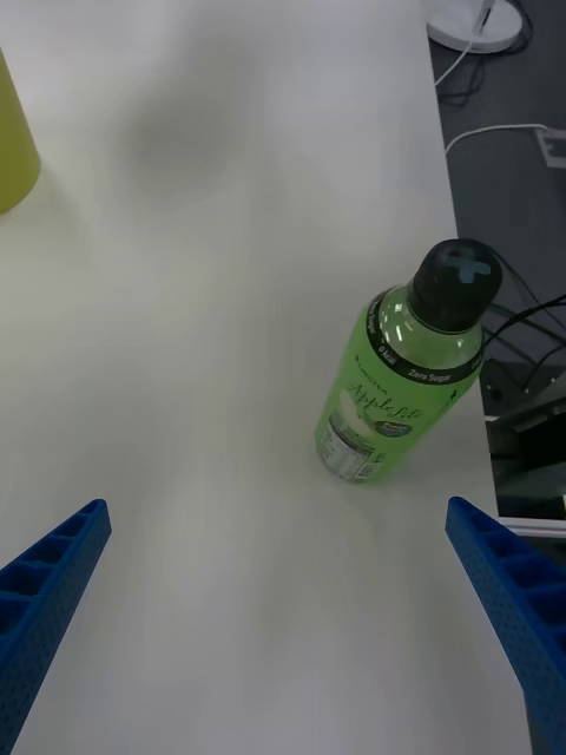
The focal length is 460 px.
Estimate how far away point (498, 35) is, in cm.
201.4
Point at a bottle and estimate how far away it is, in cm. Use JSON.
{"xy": [401, 380], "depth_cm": 20.5}
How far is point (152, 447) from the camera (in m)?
0.349
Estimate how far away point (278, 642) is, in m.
0.296
